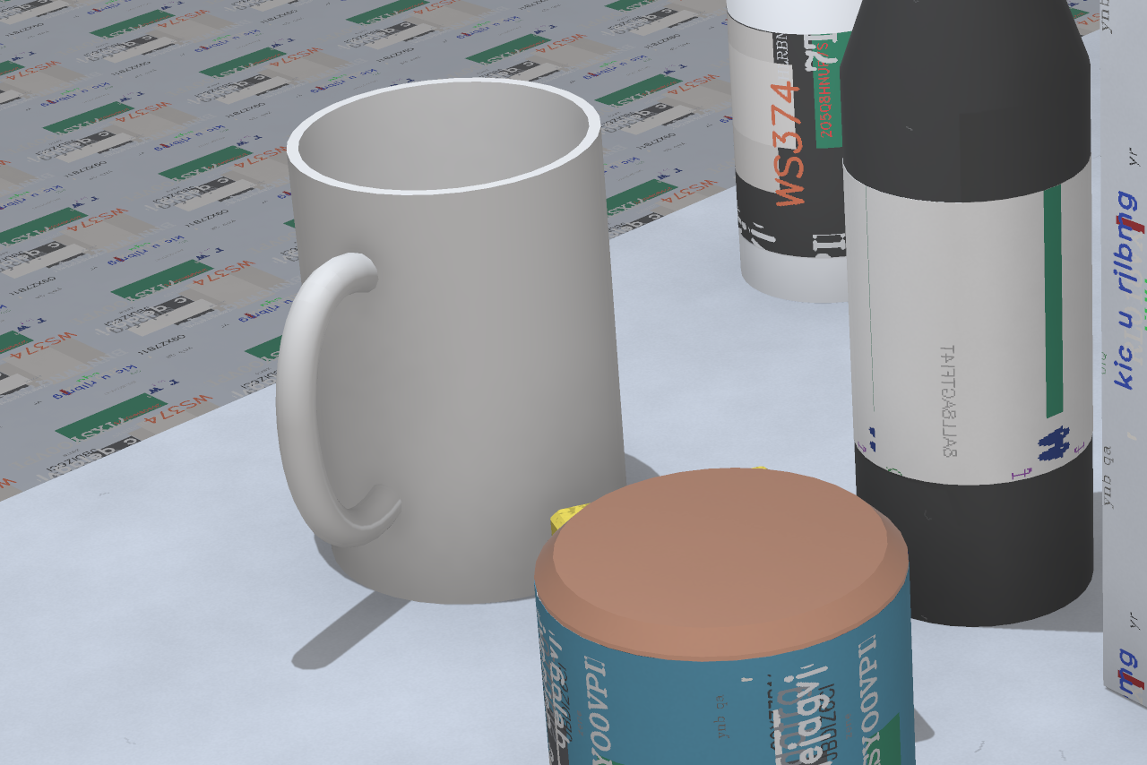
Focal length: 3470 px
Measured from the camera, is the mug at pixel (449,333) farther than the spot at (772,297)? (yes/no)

No.

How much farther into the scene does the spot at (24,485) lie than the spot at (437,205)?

1.75 meters.

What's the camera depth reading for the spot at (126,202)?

3.09 meters.

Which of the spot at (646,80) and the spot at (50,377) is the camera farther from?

The spot at (646,80).

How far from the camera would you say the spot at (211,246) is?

2.98 meters.

